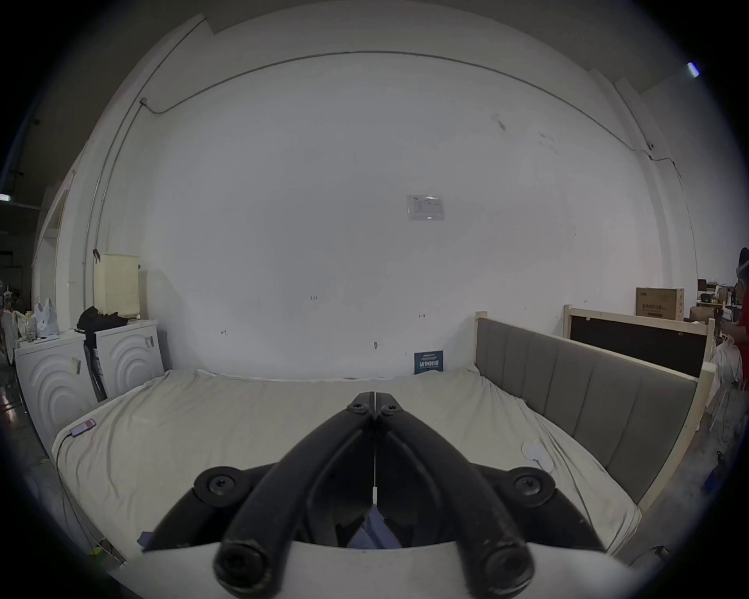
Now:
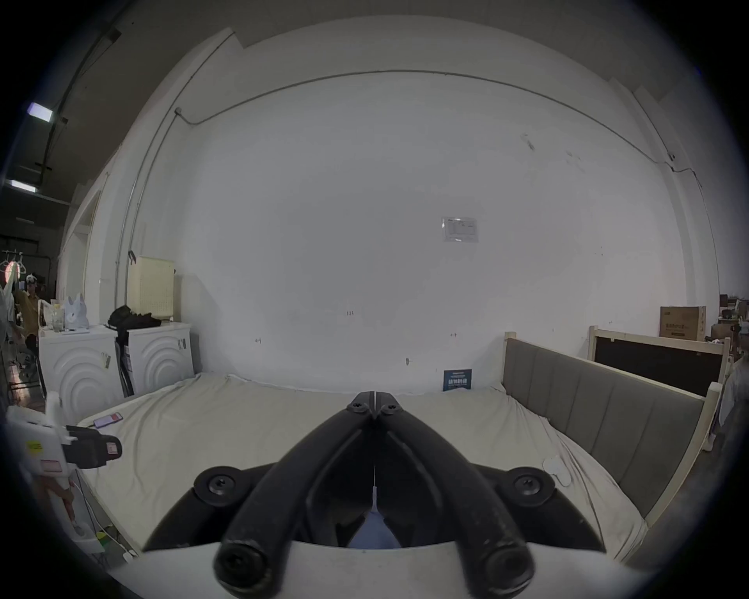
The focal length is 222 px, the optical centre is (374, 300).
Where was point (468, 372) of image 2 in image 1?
[440, 354]
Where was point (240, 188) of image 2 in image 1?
[202, 176]
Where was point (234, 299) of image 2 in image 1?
[198, 291]
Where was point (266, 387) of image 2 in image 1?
[234, 380]
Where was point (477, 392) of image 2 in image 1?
[450, 374]
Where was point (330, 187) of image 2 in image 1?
[292, 169]
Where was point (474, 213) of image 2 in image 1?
[441, 192]
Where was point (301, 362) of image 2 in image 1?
[268, 352]
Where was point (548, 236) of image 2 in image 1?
[519, 215]
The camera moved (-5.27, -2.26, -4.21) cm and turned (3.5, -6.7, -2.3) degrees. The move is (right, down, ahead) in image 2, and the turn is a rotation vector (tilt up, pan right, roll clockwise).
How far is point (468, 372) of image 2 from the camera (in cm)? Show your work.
Same point in image 1: (440, 354)
Lens distortion: too large to triangulate
Depth ~ 123.6 cm
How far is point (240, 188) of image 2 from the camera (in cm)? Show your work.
Same point in image 1: (202, 176)
Lens distortion: too large to triangulate
Depth ~ 141.7 cm
